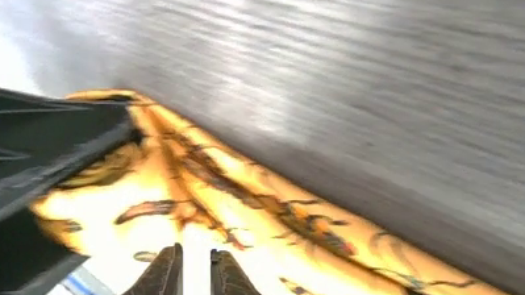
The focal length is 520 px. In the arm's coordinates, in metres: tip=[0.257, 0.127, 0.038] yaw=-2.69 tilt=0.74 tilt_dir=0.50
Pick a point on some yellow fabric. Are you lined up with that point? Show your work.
Yellow fabric: at (311, 254)
Where the gripper would land if lowered vertically: (235, 221)
Offset right in the picture: about 0.026 m
Offset up in the picture: about 0.010 m (as if seen from straight overhead; perspective puts the point's pixel below the landing spot)
Picture right, in the arm's axes = (cos(yaw), sin(yaw)) = (cos(-2.69), sin(-2.69)) = (-0.900, -0.436)
Picture up, in the arm's axes = (-sin(yaw), cos(yaw)) = (0.436, -0.900)
Move = offset right * picture right + offset up * picture up = 0.026 * (-0.900, -0.436) + 0.010 * (0.436, -0.900) = (-0.019, -0.020) m
Target = tip + move = (0.257, 0.127) + (-0.019, -0.020) = (0.238, 0.107) m
Length of the move = sqrt((-0.019)^2 + (-0.020)^2) = 0.028 m
Lined up (within 0.02 m)? 0.028 >= 0.02, so no
